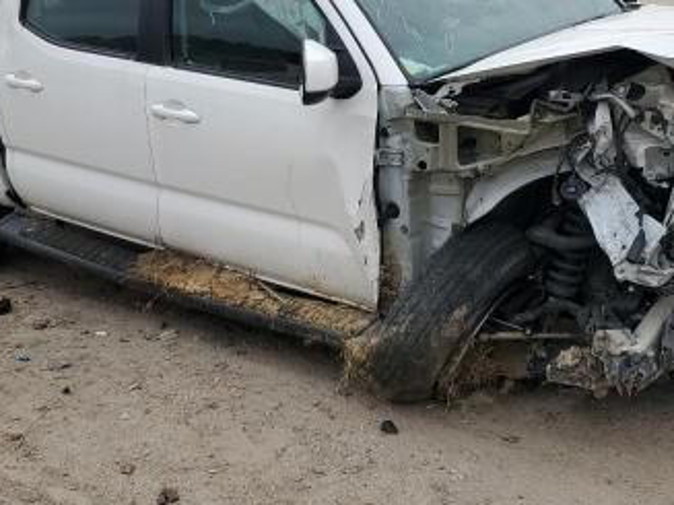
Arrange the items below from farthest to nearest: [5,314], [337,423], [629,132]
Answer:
[5,314], [337,423], [629,132]

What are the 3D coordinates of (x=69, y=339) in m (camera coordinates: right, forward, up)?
(-1.25, 5.19, -0.40)

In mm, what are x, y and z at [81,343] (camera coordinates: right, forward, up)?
(-1180, 5137, -416)

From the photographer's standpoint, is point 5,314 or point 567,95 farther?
point 5,314

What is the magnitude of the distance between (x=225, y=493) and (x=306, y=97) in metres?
1.40

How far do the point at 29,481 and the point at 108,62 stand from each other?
6.23ft

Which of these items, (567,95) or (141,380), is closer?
(567,95)

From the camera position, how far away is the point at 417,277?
4.08 meters

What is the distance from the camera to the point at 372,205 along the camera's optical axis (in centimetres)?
405

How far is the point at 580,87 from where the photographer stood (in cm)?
362

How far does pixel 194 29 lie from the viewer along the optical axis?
4558 millimetres

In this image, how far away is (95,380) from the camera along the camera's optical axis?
4.71 meters

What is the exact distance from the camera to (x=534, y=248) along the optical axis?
3959 mm

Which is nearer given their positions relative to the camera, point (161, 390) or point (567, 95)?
point (567, 95)

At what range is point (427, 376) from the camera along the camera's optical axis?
4.02m

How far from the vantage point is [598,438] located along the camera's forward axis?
4.03 m

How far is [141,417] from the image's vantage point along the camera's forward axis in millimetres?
4334

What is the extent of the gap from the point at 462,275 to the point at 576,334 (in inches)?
18.2

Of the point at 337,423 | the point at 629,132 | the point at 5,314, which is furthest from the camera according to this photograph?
the point at 5,314

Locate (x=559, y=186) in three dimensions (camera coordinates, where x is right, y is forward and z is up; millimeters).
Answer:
(773, 3764, 229)

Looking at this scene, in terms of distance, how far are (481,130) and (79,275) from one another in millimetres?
3064

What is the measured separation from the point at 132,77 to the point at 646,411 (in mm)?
2537

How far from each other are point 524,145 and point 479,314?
62 cm
